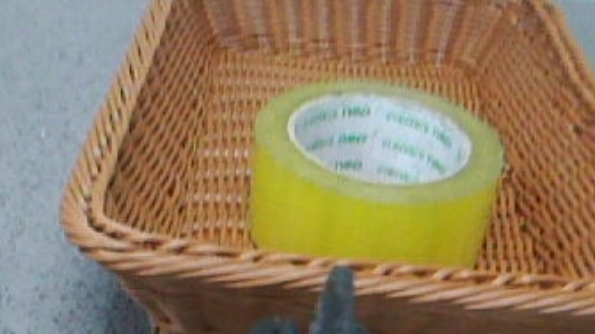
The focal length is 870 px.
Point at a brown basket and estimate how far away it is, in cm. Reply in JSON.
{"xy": [592, 253], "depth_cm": 37.9}
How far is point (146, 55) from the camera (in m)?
0.429
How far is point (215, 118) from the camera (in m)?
0.495
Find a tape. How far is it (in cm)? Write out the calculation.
Position in the image: (368, 206)
Edges: (252, 161), (496, 180)
Apparent size = √((496 − 252)² + (180 − 161)²) = 245 px
Actual size ≈ 10.2 cm
Depth = focal length × actual size ÷ apparent size = 870 × 10.2 ÷ 245 = 36.2 cm
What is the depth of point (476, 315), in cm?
30.6
